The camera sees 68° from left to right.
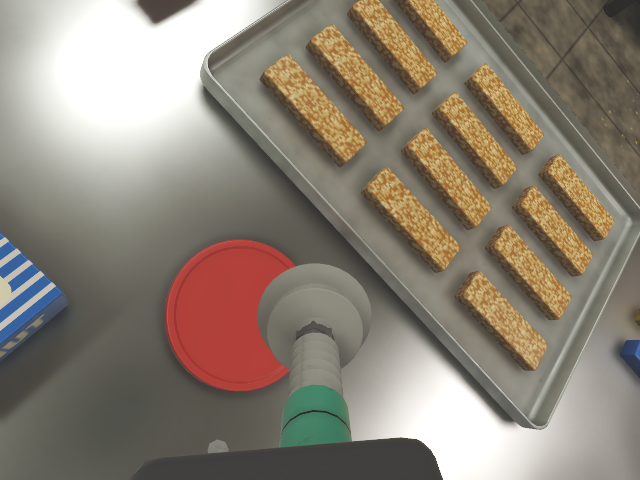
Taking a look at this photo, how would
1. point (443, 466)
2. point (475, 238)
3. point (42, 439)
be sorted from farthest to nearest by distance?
point (475, 238)
point (443, 466)
point (42, 439)

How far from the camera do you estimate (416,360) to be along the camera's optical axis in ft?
1.320

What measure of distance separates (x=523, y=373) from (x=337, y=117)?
0.945ft

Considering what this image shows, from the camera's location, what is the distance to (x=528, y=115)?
506 mm

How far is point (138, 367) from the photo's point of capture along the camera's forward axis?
0.315 m

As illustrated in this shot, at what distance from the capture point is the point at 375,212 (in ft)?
1.365

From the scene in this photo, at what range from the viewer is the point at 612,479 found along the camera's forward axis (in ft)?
1.513

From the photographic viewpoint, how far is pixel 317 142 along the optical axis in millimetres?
404

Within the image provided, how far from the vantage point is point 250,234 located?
368mm

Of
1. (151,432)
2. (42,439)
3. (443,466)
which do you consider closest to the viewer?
(42,439)

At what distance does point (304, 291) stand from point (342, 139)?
254 mm

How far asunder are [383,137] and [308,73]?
8.8 centimetres

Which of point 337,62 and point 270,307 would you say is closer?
point 270,307

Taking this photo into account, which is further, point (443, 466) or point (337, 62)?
point (337, 62)

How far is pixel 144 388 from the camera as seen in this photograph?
1.029ft

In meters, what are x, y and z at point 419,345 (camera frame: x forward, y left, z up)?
(0.407, -0.085, -0.090)

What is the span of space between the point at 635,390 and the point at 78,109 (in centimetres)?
58.4

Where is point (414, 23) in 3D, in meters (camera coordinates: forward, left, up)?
(0.484, -0.096, 0.219)

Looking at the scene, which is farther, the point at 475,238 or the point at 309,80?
the point at 475,238

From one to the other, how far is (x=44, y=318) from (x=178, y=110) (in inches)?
6.99

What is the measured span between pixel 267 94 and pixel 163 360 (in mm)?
225

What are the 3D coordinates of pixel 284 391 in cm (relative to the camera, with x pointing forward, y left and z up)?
(35.1, 2.6, -11.1)

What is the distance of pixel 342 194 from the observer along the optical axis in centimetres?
40.7
